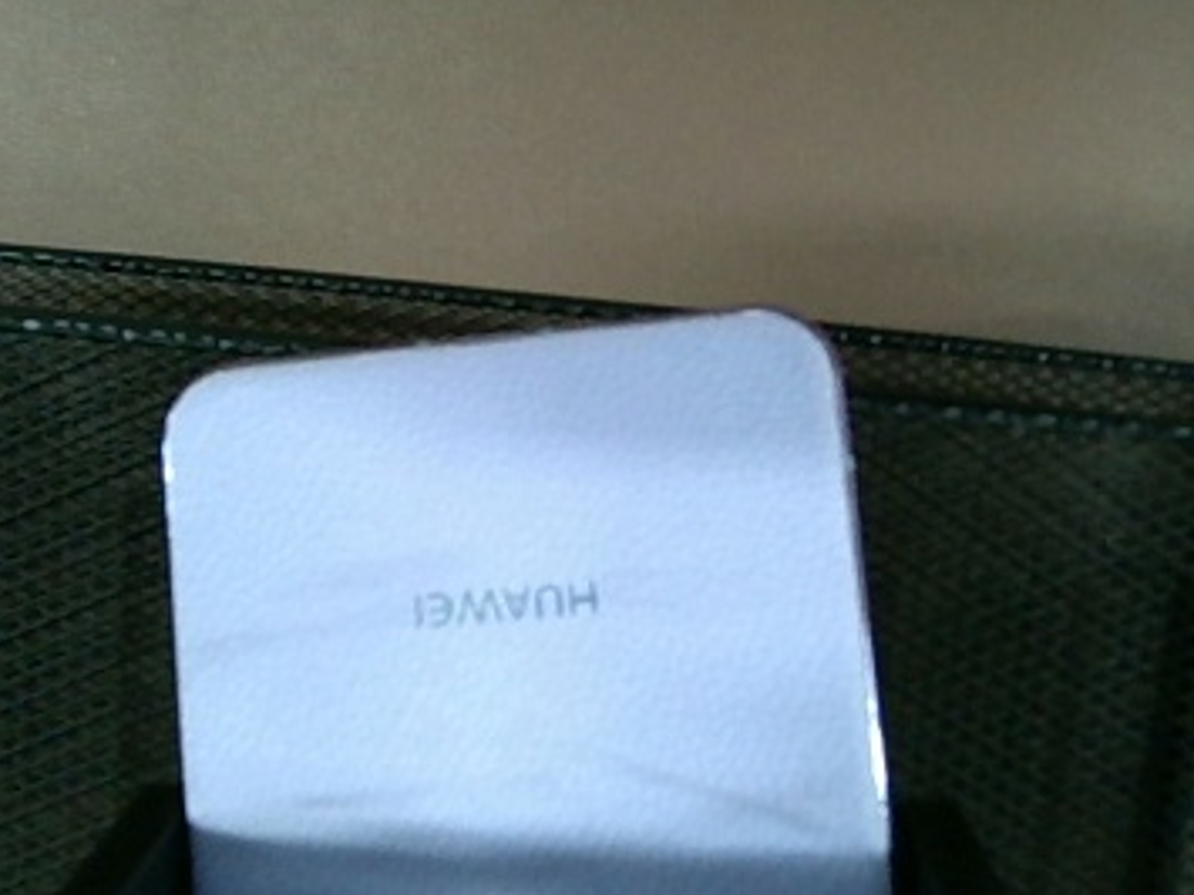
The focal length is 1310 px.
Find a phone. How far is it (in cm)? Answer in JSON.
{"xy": [516, 677], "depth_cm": 13.5}
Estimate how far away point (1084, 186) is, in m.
0.235
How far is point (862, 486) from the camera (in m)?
0.239
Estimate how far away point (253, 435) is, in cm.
13.9
